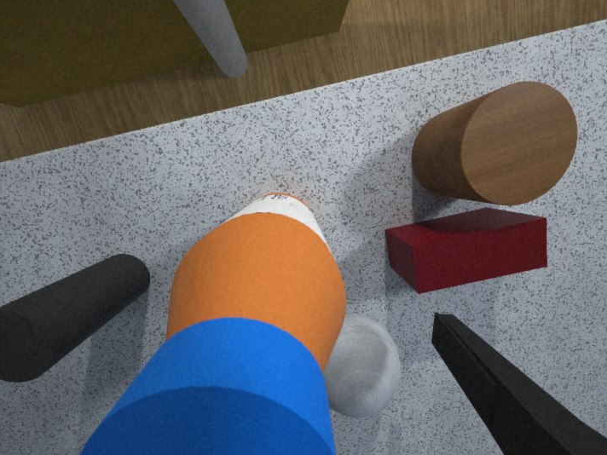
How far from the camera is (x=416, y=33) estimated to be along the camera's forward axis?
81.8 centimetres

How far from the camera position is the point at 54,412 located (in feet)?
0.63

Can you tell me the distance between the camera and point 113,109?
2.720 feet

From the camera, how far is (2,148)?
0.84m

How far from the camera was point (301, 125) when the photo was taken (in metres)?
0.16

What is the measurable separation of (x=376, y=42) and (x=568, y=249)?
2.881 feet

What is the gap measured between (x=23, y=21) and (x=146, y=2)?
0.23 metres

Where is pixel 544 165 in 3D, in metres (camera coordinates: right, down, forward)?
(0.110, -0.028, 0.118)

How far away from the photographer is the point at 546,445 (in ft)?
0.21

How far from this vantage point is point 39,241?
165mm

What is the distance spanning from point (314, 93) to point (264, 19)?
68.7 centimetres

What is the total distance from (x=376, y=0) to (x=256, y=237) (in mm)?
1041

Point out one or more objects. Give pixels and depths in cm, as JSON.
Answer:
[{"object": "bottle", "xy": [239, 360], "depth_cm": 3.1}, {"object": "cylinder", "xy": [498, 146], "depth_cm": 11.5}, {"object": "block", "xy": [466, 248], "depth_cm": 13.3}, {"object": "ball", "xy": [361, 368], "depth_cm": 13.2}]

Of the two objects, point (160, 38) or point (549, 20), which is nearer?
point (160, 38)

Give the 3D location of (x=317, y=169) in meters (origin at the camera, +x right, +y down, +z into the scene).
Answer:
(0.009, -0.036, 0.163)

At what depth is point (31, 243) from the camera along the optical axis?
16.5 cm

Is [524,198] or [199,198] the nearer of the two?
[524,198]

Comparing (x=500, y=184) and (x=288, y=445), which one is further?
(x=500, y=184)
